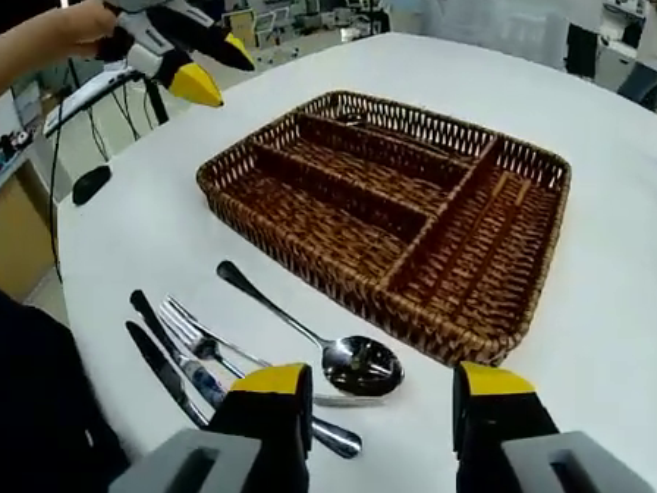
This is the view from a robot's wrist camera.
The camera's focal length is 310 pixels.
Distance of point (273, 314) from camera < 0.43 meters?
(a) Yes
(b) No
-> a
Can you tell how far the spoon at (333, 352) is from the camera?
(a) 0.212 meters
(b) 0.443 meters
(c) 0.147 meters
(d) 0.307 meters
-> a
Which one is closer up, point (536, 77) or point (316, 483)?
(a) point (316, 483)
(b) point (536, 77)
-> a
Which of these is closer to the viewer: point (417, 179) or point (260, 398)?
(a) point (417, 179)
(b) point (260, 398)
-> b
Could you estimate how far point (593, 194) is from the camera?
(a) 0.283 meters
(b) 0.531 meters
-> a
